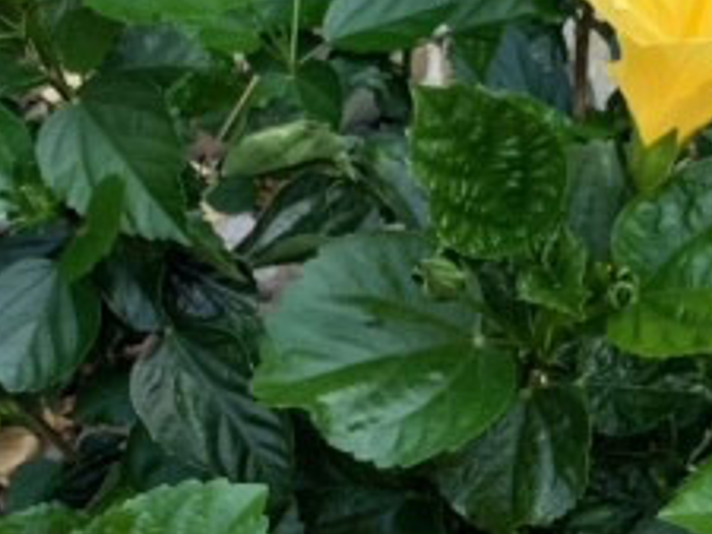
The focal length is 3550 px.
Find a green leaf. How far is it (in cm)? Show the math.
Position in the image: (384, 355)
Opposite edges: (283, 295), (492, 424)
Apparent size = √((492 - 283)² + (424 - 295)²) = 246 px
Actual size ≈ 7.1 cm
Distance from the camera = focal length × actual size / apparent size = 3550 × 7.1 / 246 = 102.5 cm
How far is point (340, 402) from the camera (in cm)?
100.7
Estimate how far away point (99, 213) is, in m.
1.048
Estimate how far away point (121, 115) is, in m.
1.066
